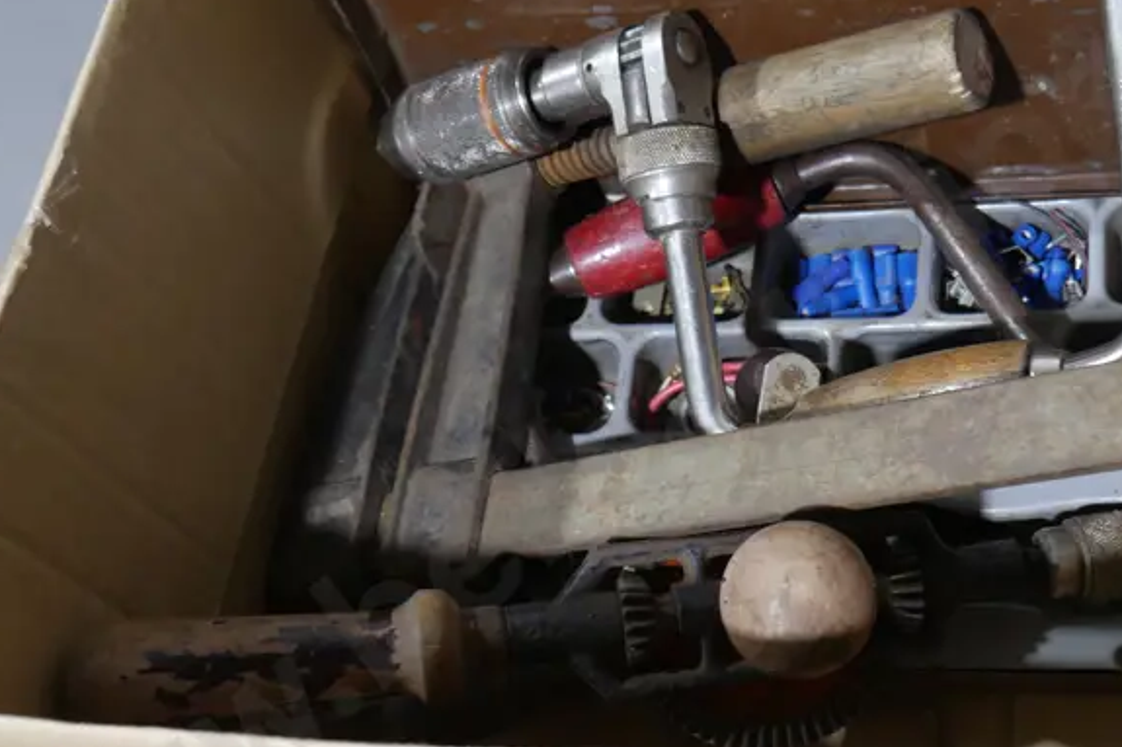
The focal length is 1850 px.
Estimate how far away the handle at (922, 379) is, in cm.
54.6
